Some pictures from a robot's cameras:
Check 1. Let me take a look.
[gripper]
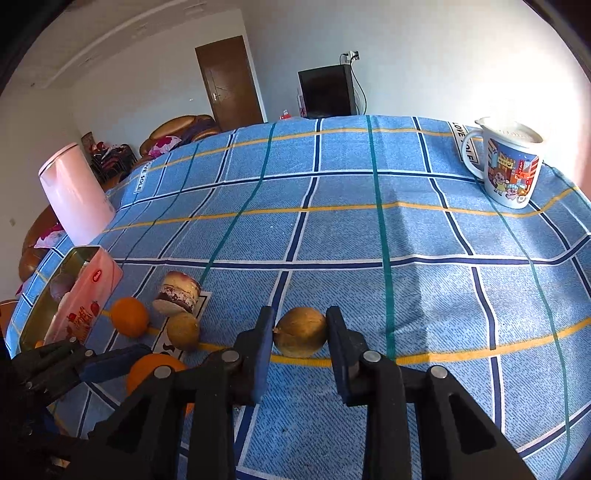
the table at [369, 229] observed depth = 20 centimeters
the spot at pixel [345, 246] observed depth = 19 centimeters
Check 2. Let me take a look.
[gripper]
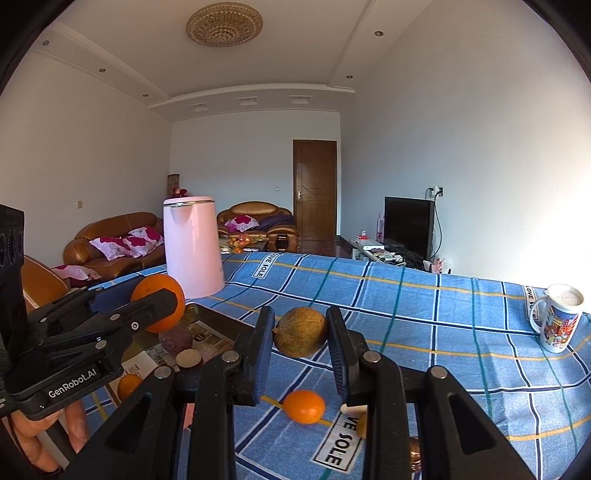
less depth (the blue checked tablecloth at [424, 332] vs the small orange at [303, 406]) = The small orange
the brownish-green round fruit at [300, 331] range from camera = 10 centimeters
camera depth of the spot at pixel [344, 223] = 429 centimeters
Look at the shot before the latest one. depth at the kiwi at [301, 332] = 10 centimeters
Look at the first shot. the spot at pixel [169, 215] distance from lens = 30 centimeters
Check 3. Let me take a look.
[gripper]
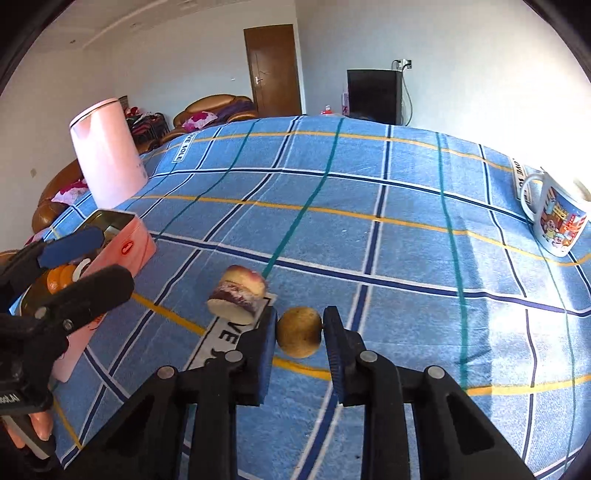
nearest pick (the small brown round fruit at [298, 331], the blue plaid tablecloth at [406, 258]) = The small brown round fruit
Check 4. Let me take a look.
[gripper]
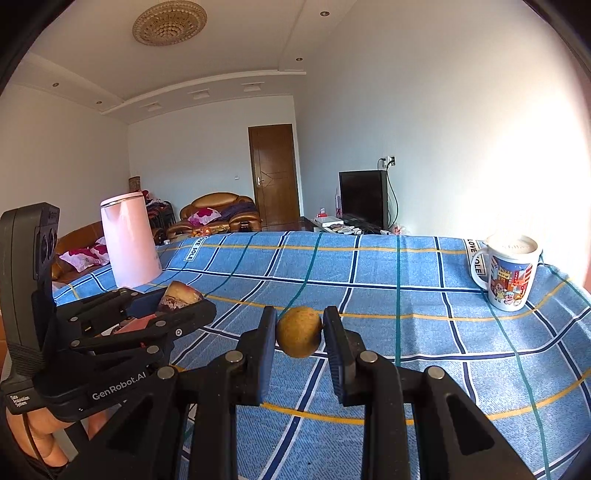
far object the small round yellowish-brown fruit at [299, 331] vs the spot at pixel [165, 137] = The spot at pixel [165, 137]
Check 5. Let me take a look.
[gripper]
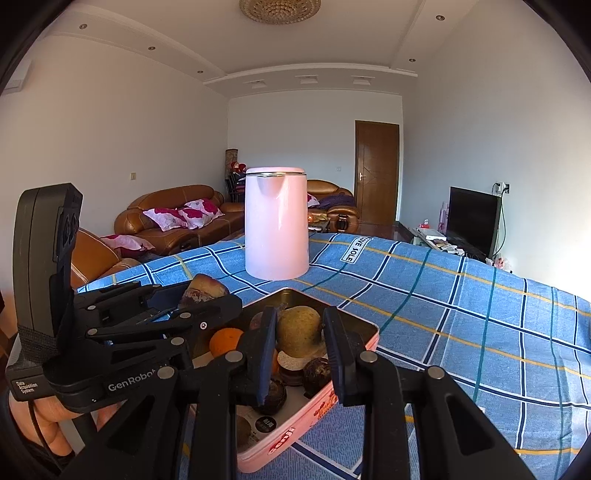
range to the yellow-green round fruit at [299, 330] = 10 centimeters
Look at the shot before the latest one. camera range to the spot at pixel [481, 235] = 89 centimeters
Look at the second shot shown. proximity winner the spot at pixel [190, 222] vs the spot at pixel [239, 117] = The spot at pixel [190, 222]
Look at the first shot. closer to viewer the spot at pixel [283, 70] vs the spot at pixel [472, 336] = The spot at pixel [472, 336]
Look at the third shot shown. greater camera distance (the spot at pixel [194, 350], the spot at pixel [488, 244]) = The spot at pixel [488, 244]
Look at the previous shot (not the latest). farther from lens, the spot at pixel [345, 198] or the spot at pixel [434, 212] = The spot at pixel [345, 198]
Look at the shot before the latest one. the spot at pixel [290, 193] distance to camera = 451 centimeters
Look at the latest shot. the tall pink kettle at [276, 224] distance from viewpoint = 41 centimeters
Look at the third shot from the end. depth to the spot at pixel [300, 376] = 12 centimeters
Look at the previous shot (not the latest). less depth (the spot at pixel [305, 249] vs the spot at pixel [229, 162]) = The spot at pixel [305, 249]
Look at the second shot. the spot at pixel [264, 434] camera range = 16 centimeters
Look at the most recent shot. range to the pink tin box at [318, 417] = 16 centimeters
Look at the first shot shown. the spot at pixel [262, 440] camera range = 9 centimeters
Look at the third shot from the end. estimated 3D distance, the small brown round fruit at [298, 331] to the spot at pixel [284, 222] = 14 centimeters
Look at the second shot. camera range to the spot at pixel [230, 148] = 398 centimeters
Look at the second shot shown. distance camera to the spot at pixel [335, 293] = 44 centimeters
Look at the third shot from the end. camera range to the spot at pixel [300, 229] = 22 centimeters
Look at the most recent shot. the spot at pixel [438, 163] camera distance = 229 centimeters
